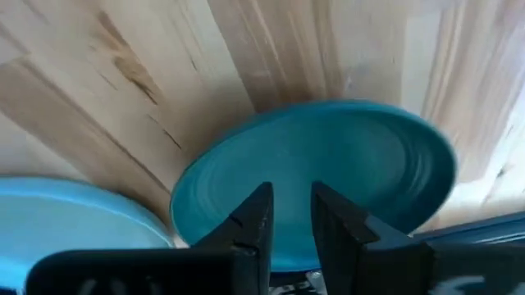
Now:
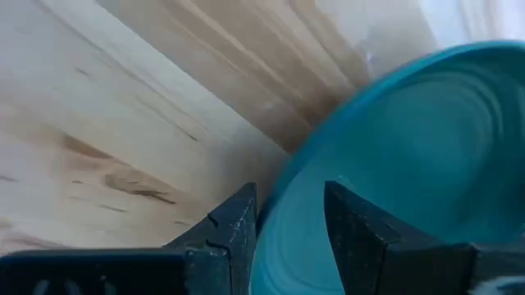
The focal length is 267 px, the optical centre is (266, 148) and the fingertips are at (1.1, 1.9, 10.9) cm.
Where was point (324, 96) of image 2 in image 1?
[301, 88]
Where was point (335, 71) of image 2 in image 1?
[319, 75]
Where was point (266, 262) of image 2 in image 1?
[199, 178]
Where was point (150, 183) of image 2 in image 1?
[145, 79]
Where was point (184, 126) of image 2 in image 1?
[192, 53]
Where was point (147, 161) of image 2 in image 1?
[152, 63]
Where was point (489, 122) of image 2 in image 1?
[403, 164]
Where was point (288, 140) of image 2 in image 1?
[260, 103]
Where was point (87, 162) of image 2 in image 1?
[108, 39]
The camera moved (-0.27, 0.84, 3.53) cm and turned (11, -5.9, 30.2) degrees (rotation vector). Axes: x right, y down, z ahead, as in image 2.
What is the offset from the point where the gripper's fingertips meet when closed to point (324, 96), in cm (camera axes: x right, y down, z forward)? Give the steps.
Same point in image 1: (301, 88)
Lens distortion: small
With the camera's turn undone = (301, 88) rotated by (-11, 5.9, -30.2) degrees = (305, 121)
Shift in y = 121 - 96 = 25 px
Pixels from centre = 121 - 148 = -27 px
Depth = (focal length · move down - pixels from centre · move ahead) / shift = (267 · 0.84 - (-27) · 3.53) / 25 = (224.28 - (-95.31)) / 25 = 319.59 / 25 = 12.8 cm
Right of the camera = (x - centre x) · depth / focal length = (324 - 266) · 12.8 / 267 = 2.8 cm
Down from the camera = (y - centre y) · depth / focal length = (96 - 148) · 12.8 / 267 = -2.5 cm
Offset = (right, down, depth) - fingertips = (2.8, -2.5, 12.8) - (1.1, 1.9, 10.9) = (1.7, -4.4, 1.9) cm
Would the fingertips close on that exact spot? no
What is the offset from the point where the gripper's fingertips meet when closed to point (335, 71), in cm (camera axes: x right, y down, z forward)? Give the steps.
Same point in image 1: (319, 75)
Lens distortion: small
With the camera's turn undone = (319, 75) rotated by (-11, 5.9, -30.2) degrees = (314, 102)
Shift in y = 102 - 71 = 31 px
Pixels from centre = 102 - 148 = -46 px
Depth = (focal length · move down - pixels from centre · move ahead) / shift = (267 · 0.84 - (-46) · 3.53) / 31 = (224.28 - (-162.38)) / 31 = 386.66 / 31 = 12.5 cm
Right of the camera = (x - centre x) · depth / focal length = (335 - 266) · 12.5 / 267 = 3.2 cm
Down from the camera = (y - centre y) · depth / focal length = (71 - 148) · 12.5 / 267 = -3.6 cm
Offset = (right, down, depth) - fingertips = (3.2, -3.6, 12.5) - (1.1, 1.9, 10.9) = (2.1, -5.5, 1.6) cm
Would the fingertips close on that exact spot? no
